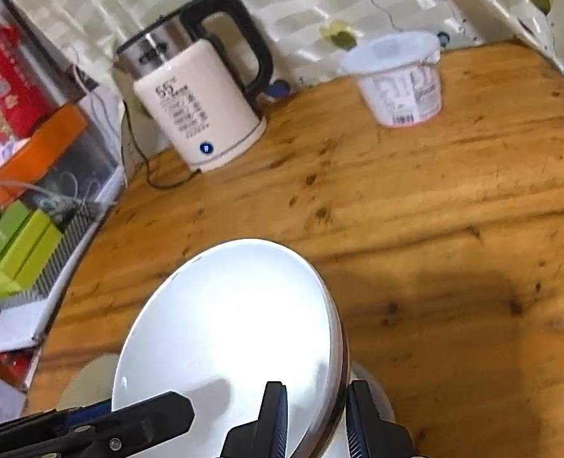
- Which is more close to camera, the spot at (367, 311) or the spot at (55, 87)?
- The spot at (367, 311).
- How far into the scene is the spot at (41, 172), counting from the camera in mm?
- 687 mm.
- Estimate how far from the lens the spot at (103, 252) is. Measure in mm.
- 576 mm.
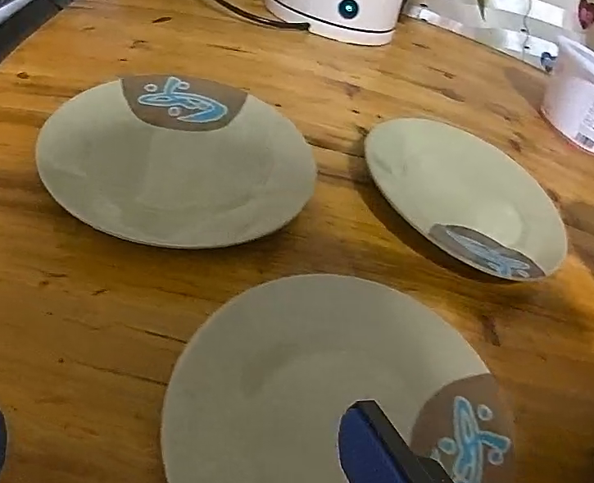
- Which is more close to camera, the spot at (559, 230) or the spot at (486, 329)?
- The spot at (486, 329).
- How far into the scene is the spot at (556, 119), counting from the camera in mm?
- 486 mm.
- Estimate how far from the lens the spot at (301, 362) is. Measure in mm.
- 205 mm.
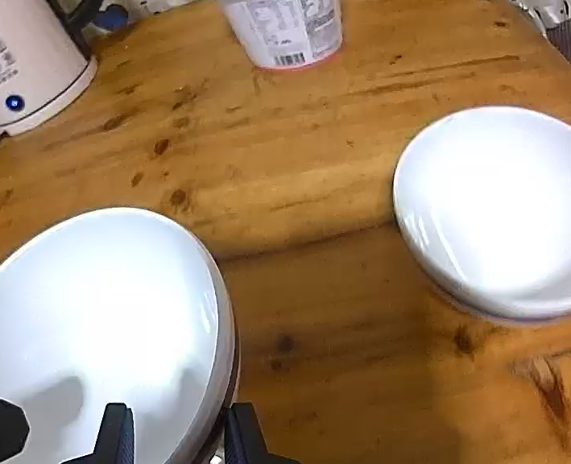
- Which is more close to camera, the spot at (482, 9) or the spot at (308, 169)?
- The spot at (308, 169).
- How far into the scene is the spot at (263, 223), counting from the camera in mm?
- 303 mm.
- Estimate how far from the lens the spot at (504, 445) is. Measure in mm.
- 189 mm.
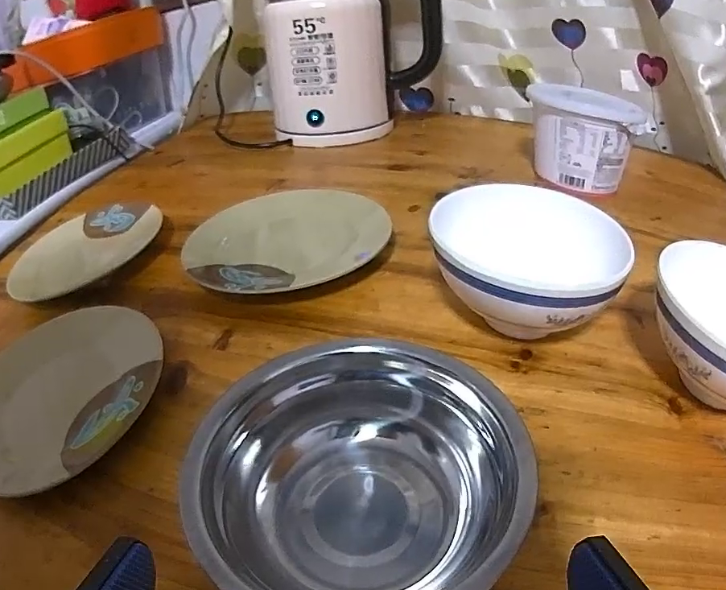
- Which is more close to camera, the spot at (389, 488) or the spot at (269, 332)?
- The spot at (389, 488).
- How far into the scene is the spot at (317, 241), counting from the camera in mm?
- 356 mm.
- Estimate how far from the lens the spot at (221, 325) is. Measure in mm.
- 299 mm.
